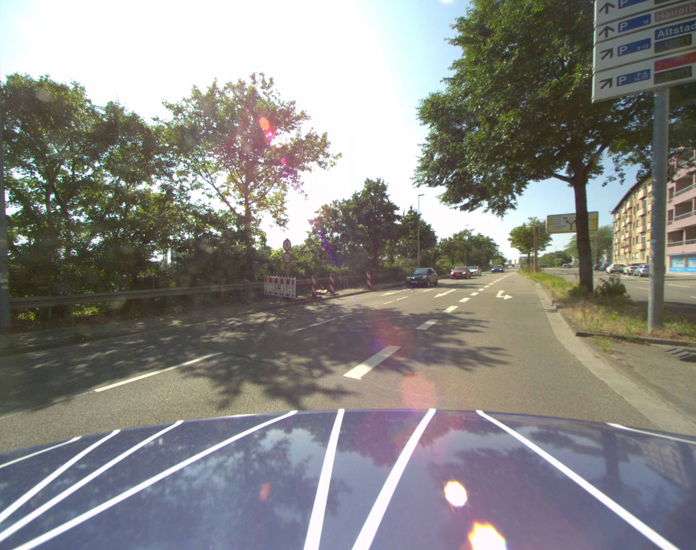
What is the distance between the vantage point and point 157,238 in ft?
37.8

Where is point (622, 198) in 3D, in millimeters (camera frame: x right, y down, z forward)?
(56209, -15646, 56454)

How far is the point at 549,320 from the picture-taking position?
8112mm

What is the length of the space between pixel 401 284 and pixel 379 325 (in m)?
16.3

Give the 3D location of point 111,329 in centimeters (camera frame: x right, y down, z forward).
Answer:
(-679, 156, 756)

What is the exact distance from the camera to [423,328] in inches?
295

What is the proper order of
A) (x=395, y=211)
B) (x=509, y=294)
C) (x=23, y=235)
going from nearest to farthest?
(x=23, y=235) → (x=509, y=294) → (x=395, y=211)

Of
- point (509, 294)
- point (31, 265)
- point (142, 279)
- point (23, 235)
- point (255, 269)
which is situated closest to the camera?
point (31, 265)

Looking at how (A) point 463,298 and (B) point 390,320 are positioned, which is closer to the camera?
(B) point 390,320

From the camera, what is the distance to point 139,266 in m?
9.96

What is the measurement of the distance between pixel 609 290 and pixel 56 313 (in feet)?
60.2

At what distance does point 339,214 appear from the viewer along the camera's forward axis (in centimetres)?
2631

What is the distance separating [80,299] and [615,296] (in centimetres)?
1797

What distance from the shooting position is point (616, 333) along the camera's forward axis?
606 centimetres

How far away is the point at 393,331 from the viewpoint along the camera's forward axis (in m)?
7.16

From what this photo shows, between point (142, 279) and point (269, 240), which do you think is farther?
point (269, 240)

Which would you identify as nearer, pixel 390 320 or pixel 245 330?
pixel 245 330

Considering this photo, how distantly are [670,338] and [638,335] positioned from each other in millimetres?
429

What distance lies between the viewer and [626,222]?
53011 millimetres

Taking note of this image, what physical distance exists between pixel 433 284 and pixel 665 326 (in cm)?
1501

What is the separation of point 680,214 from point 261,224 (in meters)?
46.9

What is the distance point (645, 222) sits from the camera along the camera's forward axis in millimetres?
43556

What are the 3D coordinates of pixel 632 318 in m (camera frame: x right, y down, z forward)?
(7.70, 1.18, 7.47)
